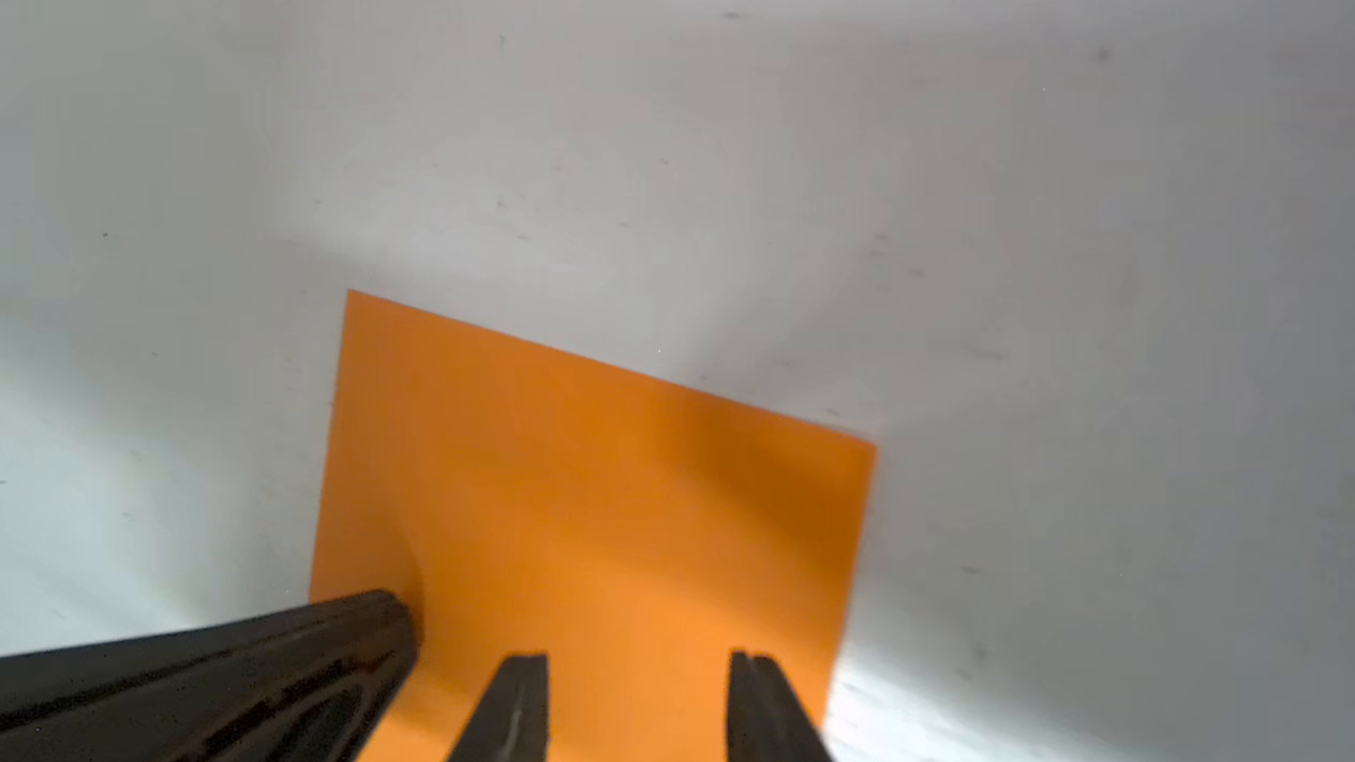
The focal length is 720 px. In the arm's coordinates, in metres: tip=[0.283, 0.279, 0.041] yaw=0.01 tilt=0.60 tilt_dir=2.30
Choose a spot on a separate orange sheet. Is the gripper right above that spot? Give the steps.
Separate orange sheet: at (592, 514)
Where the gripper would land: (715, 583)
Offset right in the image ≈ -0.025 m
Offset up in the image ≈ 0.008 m
Image right, in the arm's axes = (cos(yaw), sin(yaw)) = (cos(0.01), sin(0.01)) = (1.000, 0.010)
Image up, in the arm's axes = (-sin(yaw), cos(yaw)) = (-0.010, 1.000)
Move = offset right * image right + offset up * image up = -0.025 * (1.000, 0.010) + 0.008 * (-0.010, 1.000) = (-0.025, 0.008) m
New position = tip + move = (0.283, 0.279) + (-0.025, 0.008) = (0.258, 0.287) m
Length of the move = sqrt((-0.025)^2 + 0.008^2) = 0.026 m
Lined up (within 0.02 m)? 0.026 >= 0.02, so no
